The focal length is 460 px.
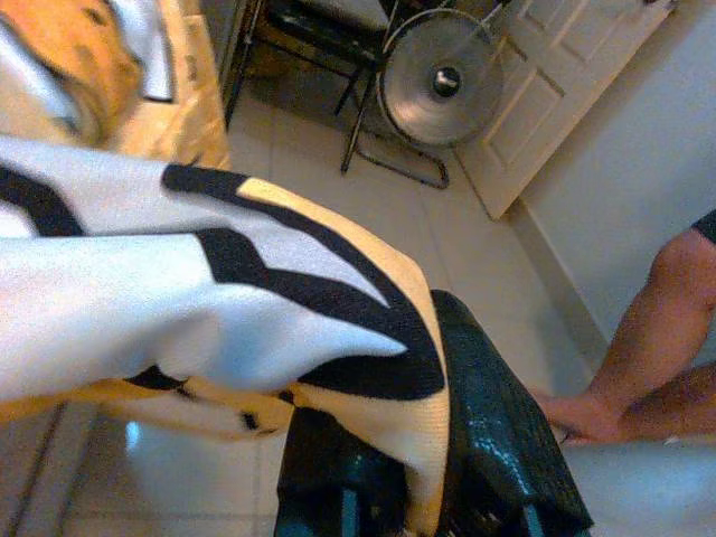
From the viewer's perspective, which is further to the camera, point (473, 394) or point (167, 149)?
point (167, 149)

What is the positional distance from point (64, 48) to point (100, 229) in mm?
273

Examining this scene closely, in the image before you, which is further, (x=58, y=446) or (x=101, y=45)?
(x=58, y=446)

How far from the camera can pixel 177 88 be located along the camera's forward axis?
1.407 ft

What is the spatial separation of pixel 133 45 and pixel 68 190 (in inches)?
15.08

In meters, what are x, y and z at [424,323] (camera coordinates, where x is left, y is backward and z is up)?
(-0.008, -0.060, -0.007)

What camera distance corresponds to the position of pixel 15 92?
20.2cm

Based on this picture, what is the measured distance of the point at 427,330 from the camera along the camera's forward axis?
0.060 metres

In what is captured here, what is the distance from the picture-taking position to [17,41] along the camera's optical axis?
0.232 meters

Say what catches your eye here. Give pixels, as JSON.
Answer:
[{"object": "white panelled door", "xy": [547, 78]}]

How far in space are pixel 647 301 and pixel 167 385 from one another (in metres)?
0.994

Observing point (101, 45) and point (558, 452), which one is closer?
point (558, 452)

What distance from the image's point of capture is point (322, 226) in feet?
0.218

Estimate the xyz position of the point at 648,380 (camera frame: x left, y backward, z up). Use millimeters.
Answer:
(-562, -896, -218)

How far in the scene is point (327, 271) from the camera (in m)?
0.061

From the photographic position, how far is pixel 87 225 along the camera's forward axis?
2.40 inches

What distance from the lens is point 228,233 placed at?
0.062 metres
